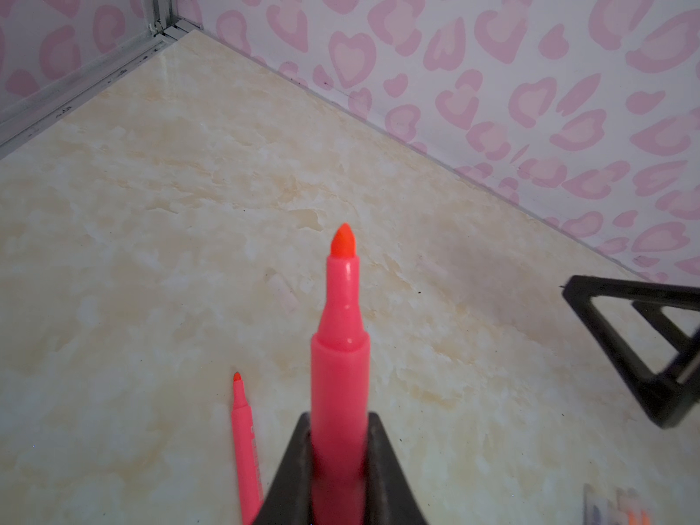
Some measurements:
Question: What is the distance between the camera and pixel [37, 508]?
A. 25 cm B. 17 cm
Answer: B

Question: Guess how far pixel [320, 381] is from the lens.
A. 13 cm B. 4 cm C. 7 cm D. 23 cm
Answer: C

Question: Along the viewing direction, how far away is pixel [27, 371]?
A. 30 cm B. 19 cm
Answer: B

